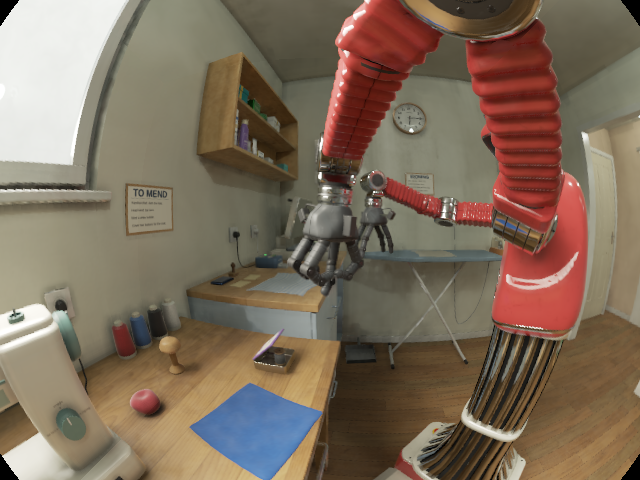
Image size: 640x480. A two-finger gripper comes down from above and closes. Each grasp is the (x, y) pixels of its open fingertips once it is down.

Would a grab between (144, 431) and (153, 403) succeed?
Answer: No

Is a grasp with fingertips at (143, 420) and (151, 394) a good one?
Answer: Yes

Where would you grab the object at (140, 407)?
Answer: [[130, 413], [163, 400]]

